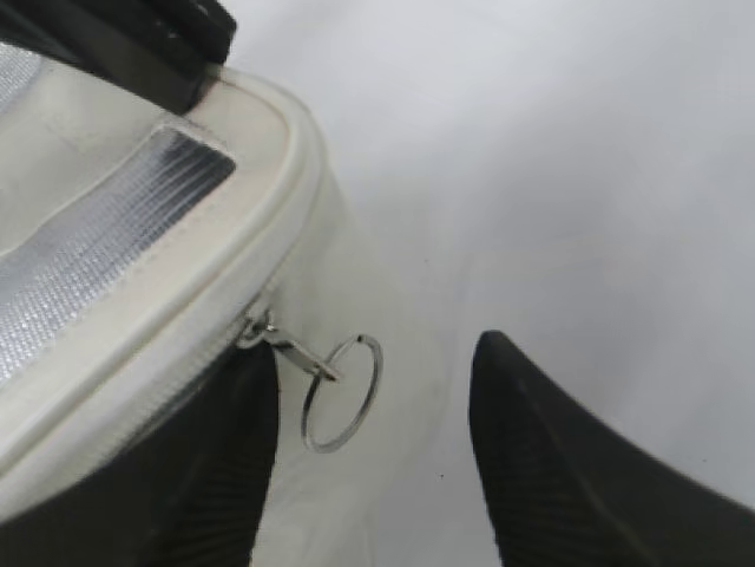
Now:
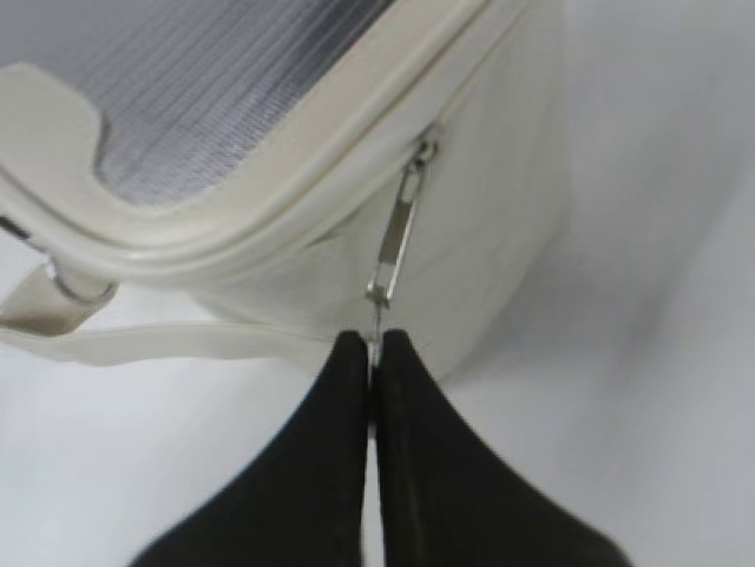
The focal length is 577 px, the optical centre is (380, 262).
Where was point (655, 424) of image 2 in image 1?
out of view
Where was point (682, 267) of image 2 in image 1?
hidden
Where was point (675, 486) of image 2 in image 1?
out of view
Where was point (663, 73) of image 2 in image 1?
[545, 280]
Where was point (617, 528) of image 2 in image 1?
out of view
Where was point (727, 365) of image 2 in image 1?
out of view
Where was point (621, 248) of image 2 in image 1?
hidden
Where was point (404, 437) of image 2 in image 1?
on the gripper
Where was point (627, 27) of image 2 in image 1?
[513, 226]
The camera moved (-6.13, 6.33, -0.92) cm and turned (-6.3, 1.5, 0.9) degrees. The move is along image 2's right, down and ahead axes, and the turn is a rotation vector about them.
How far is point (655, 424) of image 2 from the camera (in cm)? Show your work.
In image 1: out of view, so can't triangulate
Estimated depth: about 21.4 cm
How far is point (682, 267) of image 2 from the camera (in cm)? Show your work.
In image 1: hidden, so can't triangulate
Estimated depth: about 22.9 cm
